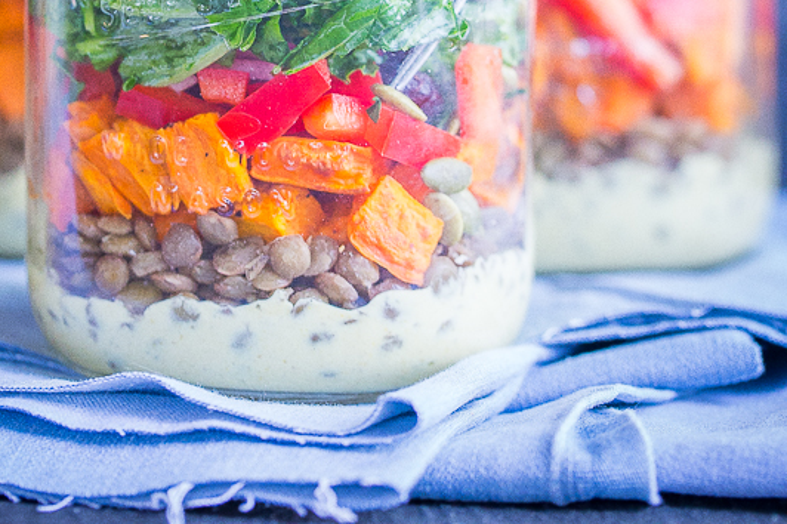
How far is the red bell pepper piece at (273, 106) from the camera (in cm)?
73.4
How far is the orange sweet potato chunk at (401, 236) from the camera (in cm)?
73.8
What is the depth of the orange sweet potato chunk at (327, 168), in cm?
73.4
